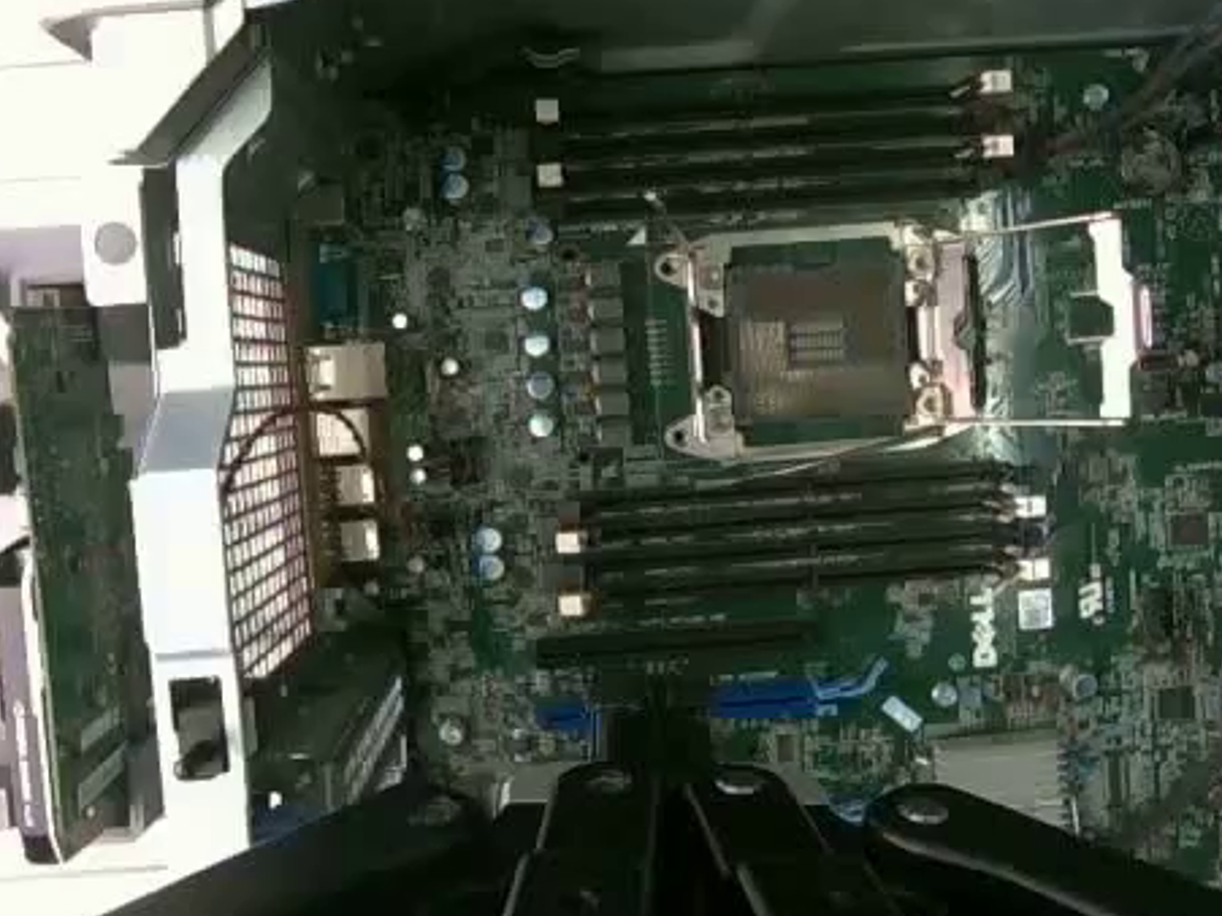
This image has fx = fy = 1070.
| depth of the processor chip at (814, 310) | 351 mm. |
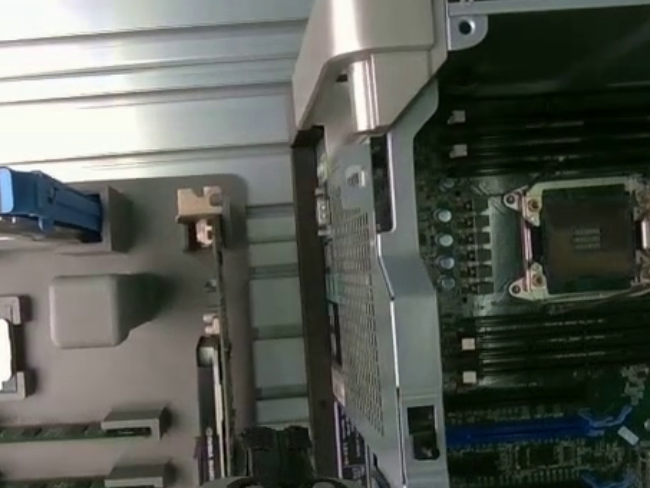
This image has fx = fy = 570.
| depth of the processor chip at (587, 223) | 351 mm. |
